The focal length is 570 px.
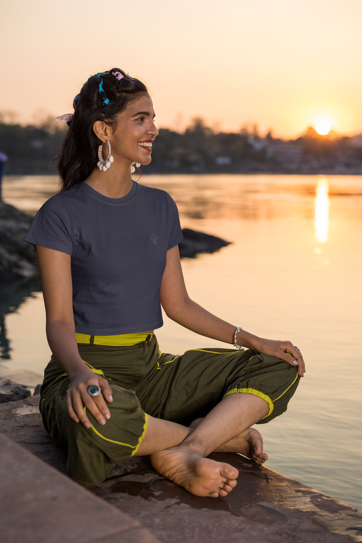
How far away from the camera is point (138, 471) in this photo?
5.95 feet

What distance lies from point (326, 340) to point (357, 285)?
2.23m

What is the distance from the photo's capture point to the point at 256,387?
1.93m

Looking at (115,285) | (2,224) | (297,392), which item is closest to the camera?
(115,285)

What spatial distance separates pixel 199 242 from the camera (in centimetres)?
938

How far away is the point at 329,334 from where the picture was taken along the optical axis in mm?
4418

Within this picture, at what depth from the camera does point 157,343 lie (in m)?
2.13

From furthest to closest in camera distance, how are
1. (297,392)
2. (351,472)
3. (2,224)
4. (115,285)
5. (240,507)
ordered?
(2,224) > (297,392) > (351,472) > (115,285) > (240,507)

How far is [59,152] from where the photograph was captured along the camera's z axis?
2168mm

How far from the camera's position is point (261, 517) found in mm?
1550

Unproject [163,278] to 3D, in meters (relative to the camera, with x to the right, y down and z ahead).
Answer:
(-0.07, 0.03, 2.20)

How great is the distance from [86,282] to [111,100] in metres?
0.66

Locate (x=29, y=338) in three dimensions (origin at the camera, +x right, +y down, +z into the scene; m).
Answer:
(-1.20, 0.53, 4.50)

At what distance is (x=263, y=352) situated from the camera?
2.04 metres

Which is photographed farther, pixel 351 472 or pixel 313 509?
pixel 351 472

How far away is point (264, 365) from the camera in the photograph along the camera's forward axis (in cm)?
198

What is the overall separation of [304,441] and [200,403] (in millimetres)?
986

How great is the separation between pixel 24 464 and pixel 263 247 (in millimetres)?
8217

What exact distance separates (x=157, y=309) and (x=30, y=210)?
43.1 feet

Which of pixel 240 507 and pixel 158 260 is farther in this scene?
pixel 158 260

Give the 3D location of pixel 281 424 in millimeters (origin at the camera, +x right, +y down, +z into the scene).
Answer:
(529, 808, 2986)

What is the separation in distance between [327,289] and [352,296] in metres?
0.39

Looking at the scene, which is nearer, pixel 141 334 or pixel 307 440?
pixel 141 334
